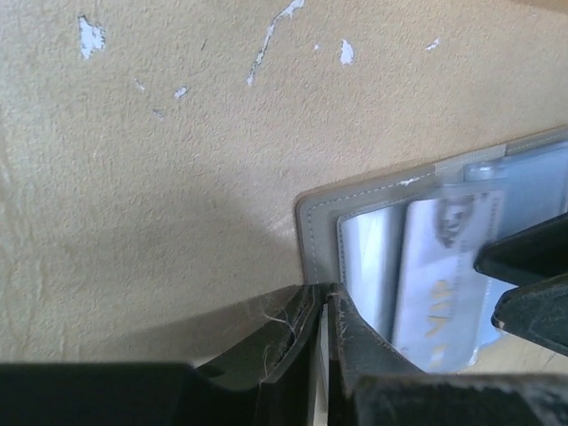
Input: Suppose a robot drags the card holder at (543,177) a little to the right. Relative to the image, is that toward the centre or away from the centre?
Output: away from the centre
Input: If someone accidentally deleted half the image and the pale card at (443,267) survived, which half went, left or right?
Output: left
